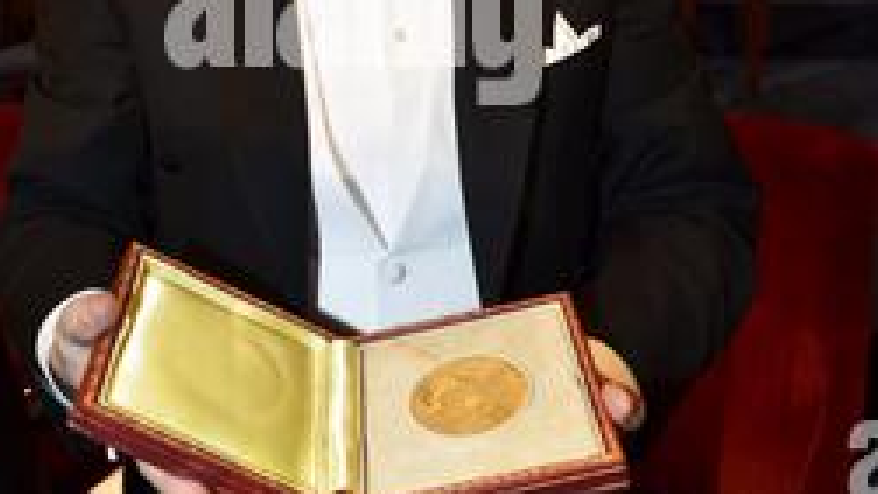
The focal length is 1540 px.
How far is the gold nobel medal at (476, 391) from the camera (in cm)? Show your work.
Edge pixels: (409, 403), (528, 392)
Real span ≈ 8.8 cm
Span in the image = √((528 − 409)² + (403 − 392)²) = 120 px
Distance = focal length × real span / span in the image = 1540 × 8.8 / 120 = 112.9 cm
